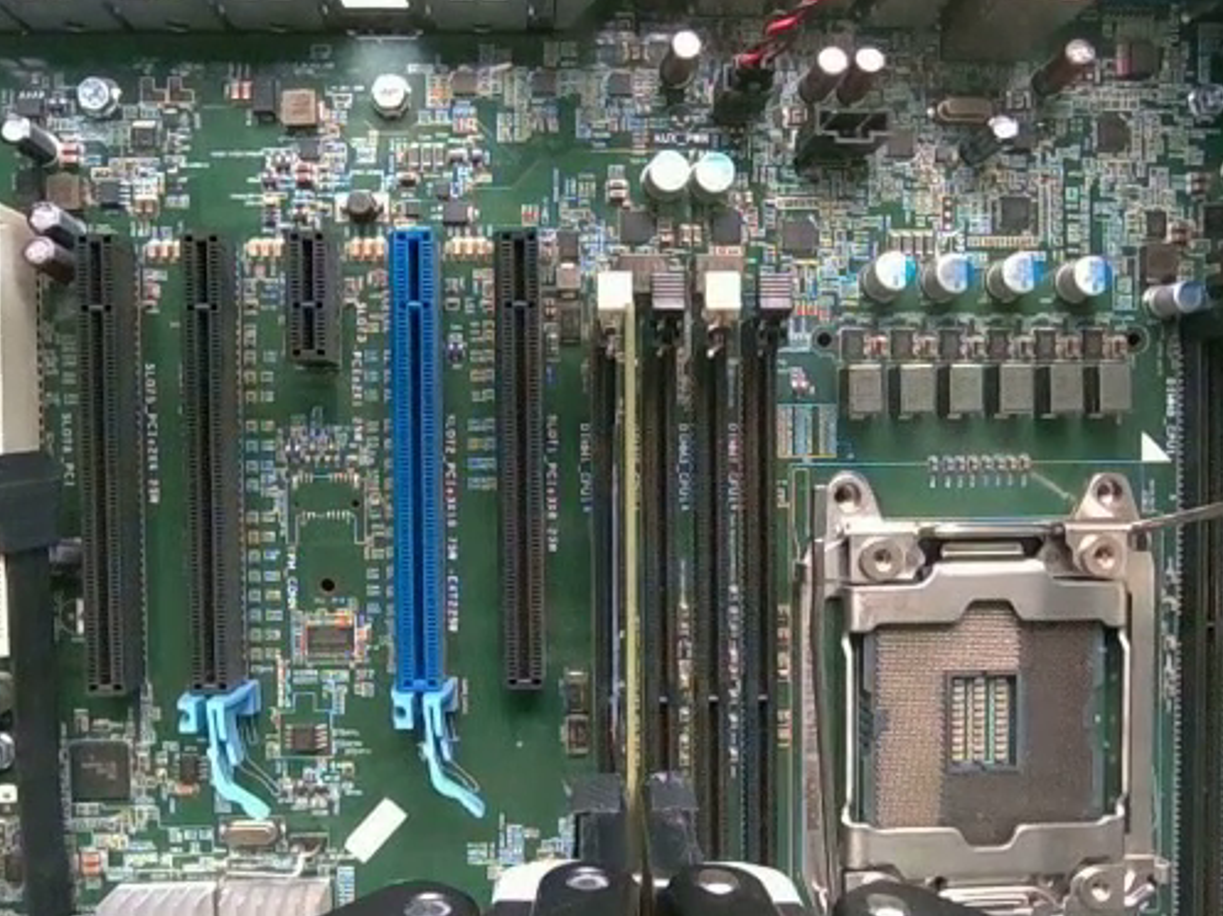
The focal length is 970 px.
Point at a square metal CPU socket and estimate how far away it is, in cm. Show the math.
Pixel: (978, 680)
Endpoints: (815, 712), (1155, 712)
Span in the image = 1155 − 815 = 340 px
Real span ≈ 7.3 cm
Distance = focal length × real span ÷ span in the image = 970 × 7.3 ÷ 340 = 20.8 cm
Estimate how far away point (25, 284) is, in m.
0.188
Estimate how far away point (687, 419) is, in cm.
19.8
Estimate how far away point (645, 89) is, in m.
0.198
